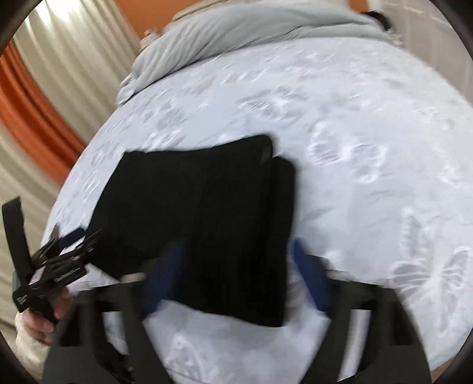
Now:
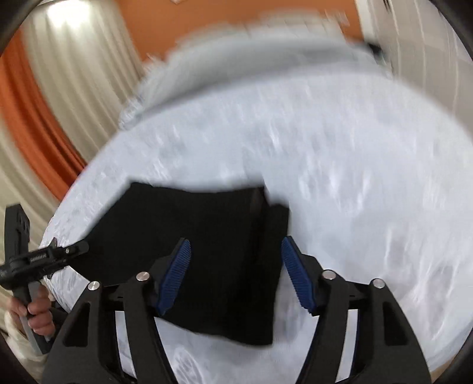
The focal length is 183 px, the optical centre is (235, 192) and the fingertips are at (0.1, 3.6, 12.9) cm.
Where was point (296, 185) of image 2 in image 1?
[304, 149]
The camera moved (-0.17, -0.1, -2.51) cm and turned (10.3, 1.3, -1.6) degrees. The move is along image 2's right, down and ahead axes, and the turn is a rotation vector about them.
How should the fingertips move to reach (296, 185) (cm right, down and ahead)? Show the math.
Match in image 1: (304, 149)
Lens distortion: small
Corrected for the turn = (304, 149) rotated by (-10.3, -1.3, 1.6) degrees = (298, 185)
Disparity in x = 298 - 296 = 2 px, too small to triangulate
Estimated depth ≈ 26.8 cm
Right of the camera ≈ 9.4 cm
Down from the camera ≈ -1.1 cm
From the fingertips = (right, down, depth) - fingertips = (9.4, -1.1, 26.8) - (0.1, 3.6, 12.9) = (9.3, -4.7, 13.9) cm
Would the fingertips close on that exact spot? no
